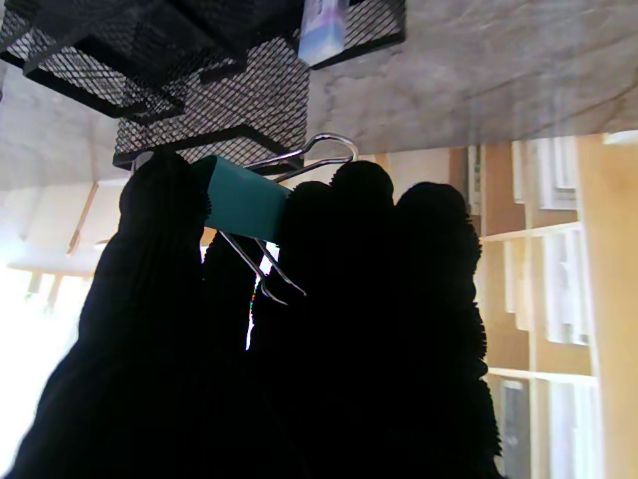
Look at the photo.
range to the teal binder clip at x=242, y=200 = 12.3 centimeters.
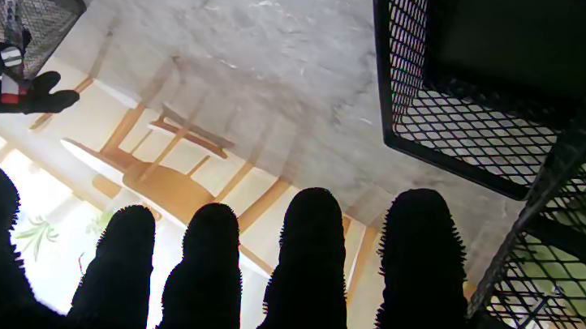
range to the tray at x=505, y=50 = 17.7 centimeters.
